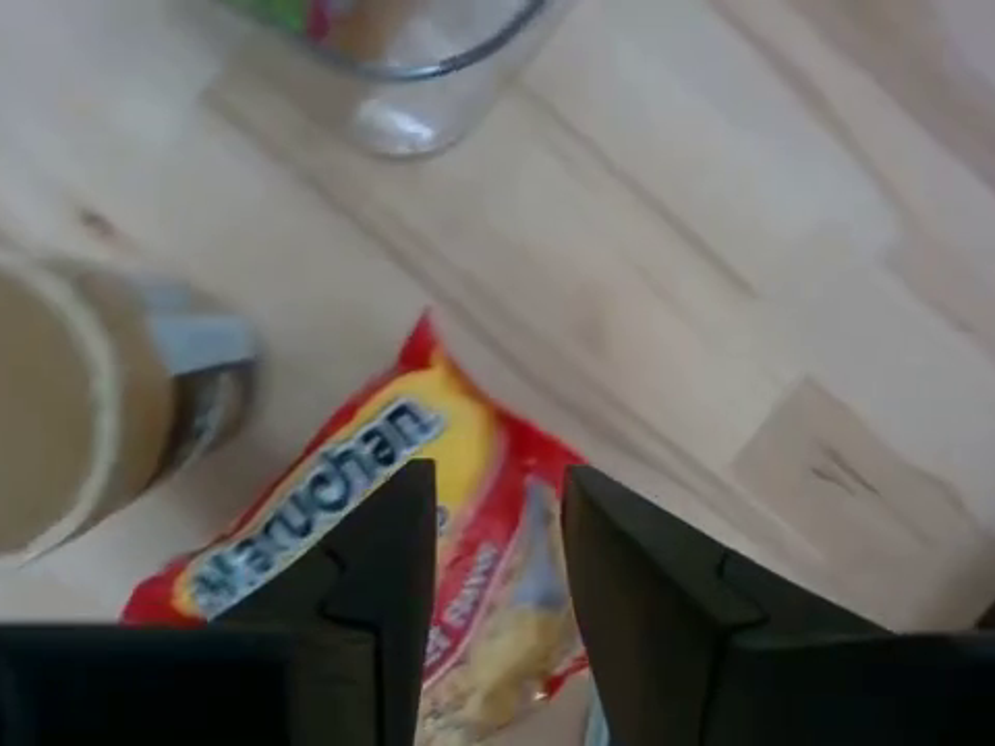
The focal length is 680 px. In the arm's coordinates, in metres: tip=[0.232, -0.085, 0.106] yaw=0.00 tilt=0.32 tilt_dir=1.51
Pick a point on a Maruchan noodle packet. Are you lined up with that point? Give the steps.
Maruchan noodle packet: pixel (502, 645)
Going straight down, the gripper lands at: (473, 433)
Error right in the image ≈ 0.009 m
Error up in the image ≈ -0.060 m
Image right, in the arm's axes = (cos(yaw), sin(yaw)) = (cos(0.00), sin(0.00)) = (1.000, 0.000)
Image up, in the arm's axes = (-sin(yaw), cos(yaw)) = (0.000, 1.000)
Move = error right · image right + error up · image up = 0.009 · (1.000, 0.000) + (-0.060) · (0.000, 1.000) = (0.009, -0.060) m
Goal = tip + move = (0.232, -0.085) + (0.009, -0.060) = (0.241, -0.145) m
Length of the move = √(0.009² + (-0.060)²) = 0.061 m
Lined up (within 0.02 m)? 0.061 ≥ 0.02, so no
